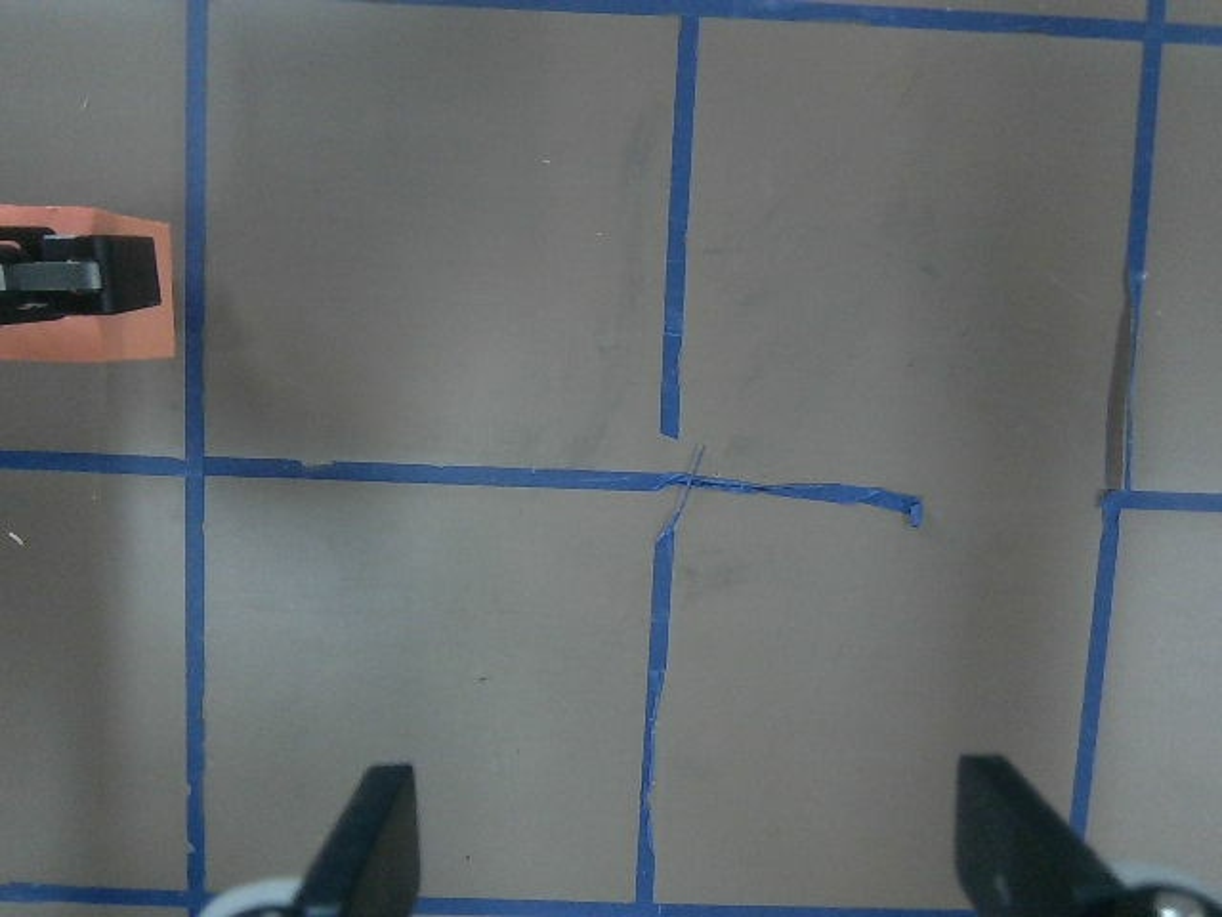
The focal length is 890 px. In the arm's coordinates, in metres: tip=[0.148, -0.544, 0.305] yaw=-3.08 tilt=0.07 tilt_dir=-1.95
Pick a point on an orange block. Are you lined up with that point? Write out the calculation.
Orange block: at (134, 335)
Spot straight below the gripper: (625, 549)
Offset right in the picture ≈ -0.224 m
Offset up in the picture ≈ 0.111 m
Picture right, in the arm's axes = (cos(yaw), sin(yaw)) = (cos(-3.08), sin(-3.08)) = (-0.998, -0.062)
Picture up, in the arm's axes = (-sin(yaw), cos(yaw)) = (0.062, -0.998)
Move = offset right * picture right + offset up * picture up = -0.224 * (-0.998, -0.062) + 0.111 * (0.062, -0.998) = (0.230, -0.097) m
Target = tip + move = (0.148, -0.544) + (0.230, -0.097) = (0.378, -0.641) m
Length of the move = sqrt(0.230^2 + (-0.097)^2) = 0.250 m
Lined up (within 0.02 m)? 0.250 >= 0.02, so no
